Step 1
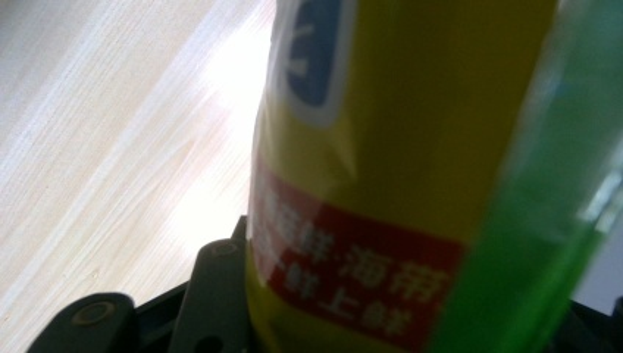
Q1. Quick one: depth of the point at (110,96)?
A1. around 0.193 meters

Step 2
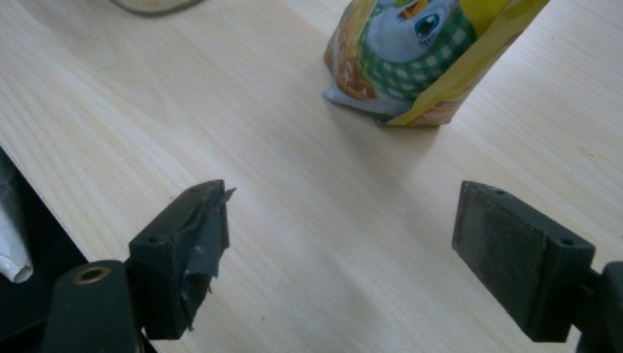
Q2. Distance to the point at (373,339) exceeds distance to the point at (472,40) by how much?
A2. around 0.022 meters

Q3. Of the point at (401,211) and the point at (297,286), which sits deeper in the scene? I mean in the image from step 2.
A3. the point at (401,211)

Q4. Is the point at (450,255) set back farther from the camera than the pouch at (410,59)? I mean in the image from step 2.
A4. yes

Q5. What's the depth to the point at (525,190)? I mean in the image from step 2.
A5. around 0.182 meters

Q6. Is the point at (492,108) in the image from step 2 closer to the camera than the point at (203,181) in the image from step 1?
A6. yes

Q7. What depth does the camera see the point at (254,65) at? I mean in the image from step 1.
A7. around 0.279 meters

